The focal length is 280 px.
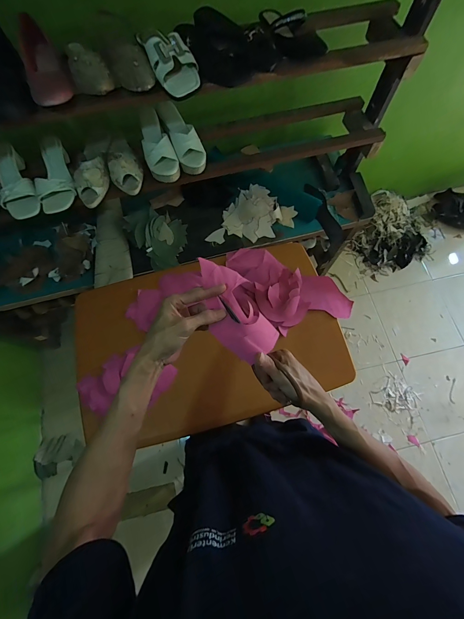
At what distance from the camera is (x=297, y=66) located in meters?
0.629

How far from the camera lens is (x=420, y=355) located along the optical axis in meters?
1.439

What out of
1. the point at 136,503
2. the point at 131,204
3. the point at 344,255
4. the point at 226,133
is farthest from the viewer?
the point at 344,255

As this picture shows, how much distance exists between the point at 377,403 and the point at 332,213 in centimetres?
96.8

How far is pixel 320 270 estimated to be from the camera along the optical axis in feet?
5.102

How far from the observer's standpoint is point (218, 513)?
10.44 inches

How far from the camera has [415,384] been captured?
1.408 meters

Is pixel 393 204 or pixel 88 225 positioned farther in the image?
pixel 393 204

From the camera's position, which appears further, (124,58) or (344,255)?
(344,255)

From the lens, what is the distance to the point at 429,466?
4.284ft

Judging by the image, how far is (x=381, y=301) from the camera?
60.78 inches

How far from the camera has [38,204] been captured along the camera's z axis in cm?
73.4

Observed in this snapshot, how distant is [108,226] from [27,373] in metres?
0.834

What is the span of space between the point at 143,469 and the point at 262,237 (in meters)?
1.160

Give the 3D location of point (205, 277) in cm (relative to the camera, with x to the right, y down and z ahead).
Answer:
(-4.2, -5.1, 44.0)

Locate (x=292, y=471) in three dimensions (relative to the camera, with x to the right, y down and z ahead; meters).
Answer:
(0.075, 0.199, 0.341)

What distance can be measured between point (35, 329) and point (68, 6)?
1092 mm

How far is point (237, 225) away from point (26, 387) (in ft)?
3.841

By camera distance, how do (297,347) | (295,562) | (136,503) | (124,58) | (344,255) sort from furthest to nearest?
(344,255), (136,503), (297,347), (124,58), (295,562)

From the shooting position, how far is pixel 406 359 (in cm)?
143.6

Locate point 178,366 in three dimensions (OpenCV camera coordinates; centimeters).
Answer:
(-14.5, 15.4, 74.9)

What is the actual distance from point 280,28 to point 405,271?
136.3 centimetres

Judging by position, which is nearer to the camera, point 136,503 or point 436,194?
point 136,503
